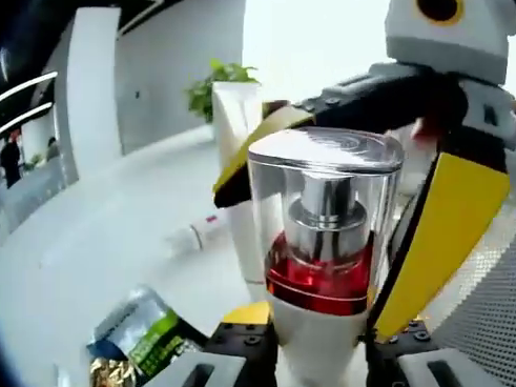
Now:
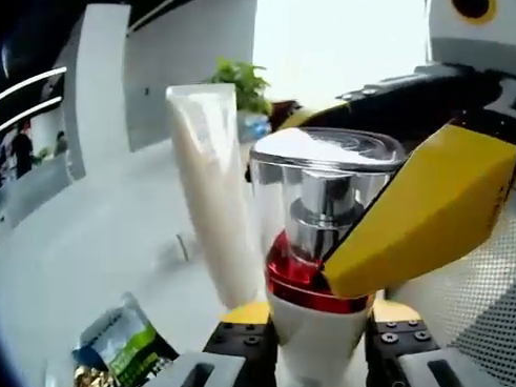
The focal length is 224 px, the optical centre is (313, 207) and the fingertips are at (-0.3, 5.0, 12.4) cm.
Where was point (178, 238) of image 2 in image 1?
[191, 227]
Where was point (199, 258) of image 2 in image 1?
[213, 247]
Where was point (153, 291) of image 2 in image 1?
[169, 280]
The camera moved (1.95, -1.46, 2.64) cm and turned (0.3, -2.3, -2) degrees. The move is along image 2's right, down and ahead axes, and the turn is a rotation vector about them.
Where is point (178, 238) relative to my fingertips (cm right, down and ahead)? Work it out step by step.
Same point in image 1: (191, 227)
Lens distortion: too large to triangulate
Depth by eye ≈ 23.4 cm
Right of the camera ≈ -16.5 cm
Down from the camera ≈ 3.8 cm
From the fingertips = (right, down, depth) − fingertips = (-16.5, 3.8, 23.4) − (-0.3, 5.0, 12.4) = (-16.2, -1.2, 11.0) cm
Is that point where the fingertips would close? no
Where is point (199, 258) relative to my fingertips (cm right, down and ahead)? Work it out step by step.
Same point in image 1: (213, 247)
Lens distortion: too large to triangulate
Depth by eye ≈ 24.7 cm
Right of the camera ≈ -14.3 cm
Down from the camera ≈ 6.4 cm
From the fingertips = (right, down, depth) − fingertips = (-14.3, 6.4, 24.7) − (-0.3, 5.0, 12.4) = (-14.0, 1.4, 12.3) cm
Is that point where the fingertips would close? no
